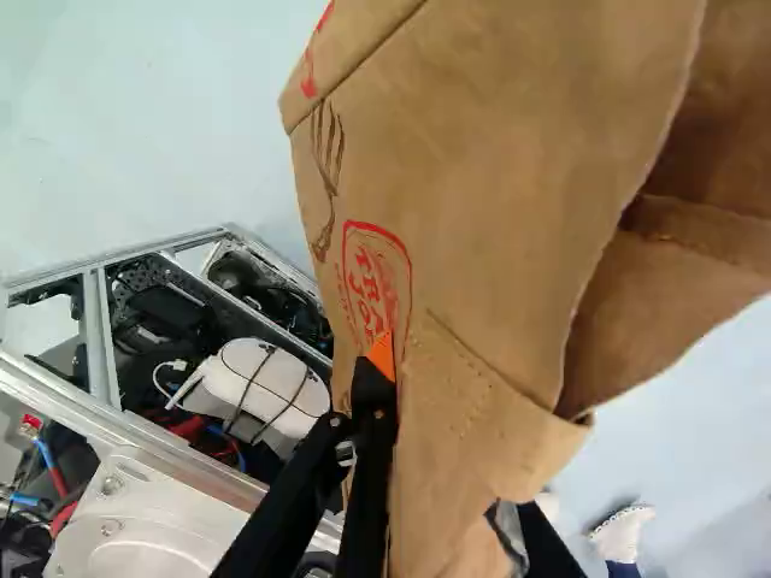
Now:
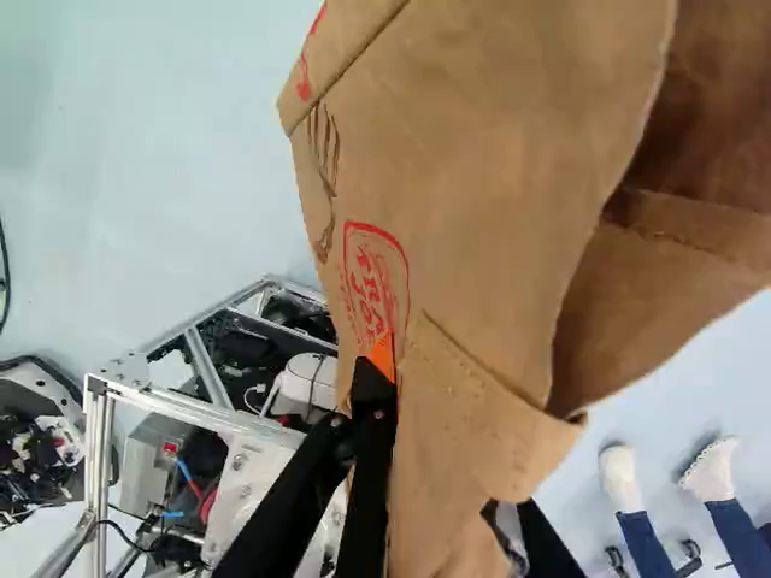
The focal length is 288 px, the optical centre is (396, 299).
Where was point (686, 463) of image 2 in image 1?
[598, 519]
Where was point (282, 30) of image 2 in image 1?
out of view
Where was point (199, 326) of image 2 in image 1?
[110, 269]
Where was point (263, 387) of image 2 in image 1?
[183, 364]
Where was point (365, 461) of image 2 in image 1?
on the gripper
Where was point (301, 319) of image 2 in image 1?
[257, 290]
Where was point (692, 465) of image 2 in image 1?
[603, 523]
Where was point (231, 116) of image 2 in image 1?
[237, 19]
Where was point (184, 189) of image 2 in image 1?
[152, 90]
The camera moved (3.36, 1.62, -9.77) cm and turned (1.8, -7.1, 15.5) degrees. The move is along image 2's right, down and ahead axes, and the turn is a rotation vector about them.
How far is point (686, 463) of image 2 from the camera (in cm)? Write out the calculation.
Match in image 1: (598, 519)
Lens distortion: too large to triangulate
Estimated depth ≈ 110.0 cm
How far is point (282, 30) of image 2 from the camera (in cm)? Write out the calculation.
Match in image 1: out of view, so can't triangulate
Estimated depth ≈ 64.4 cm
